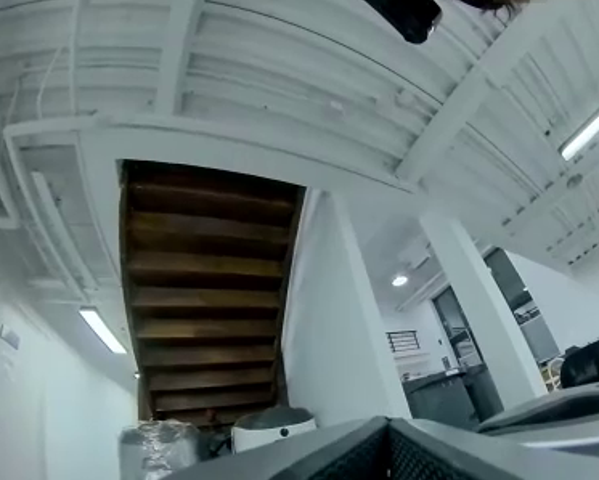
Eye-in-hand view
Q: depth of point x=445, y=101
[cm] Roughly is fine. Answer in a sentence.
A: Seen from the camera, point x=445, y=101 lies at a depth of 146 centimetres.
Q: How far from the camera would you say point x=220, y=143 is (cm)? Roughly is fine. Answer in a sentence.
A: The range from the camera to point x=220, y=143 is 142 centimetres.
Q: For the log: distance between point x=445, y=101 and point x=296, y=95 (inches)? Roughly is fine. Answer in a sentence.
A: The distance of point x=445, y=101 from point x=296, y=95 is about 40 inches.
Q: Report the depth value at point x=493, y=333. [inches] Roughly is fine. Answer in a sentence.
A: The z-distance from the camera to point x=493, y=333 is 42 inches.
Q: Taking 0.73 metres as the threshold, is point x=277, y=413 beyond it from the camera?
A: yes
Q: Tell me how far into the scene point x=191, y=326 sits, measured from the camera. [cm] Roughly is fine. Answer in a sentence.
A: Seen from the camera, point x=191, y=326 lies at a depth of 188 centimetres.
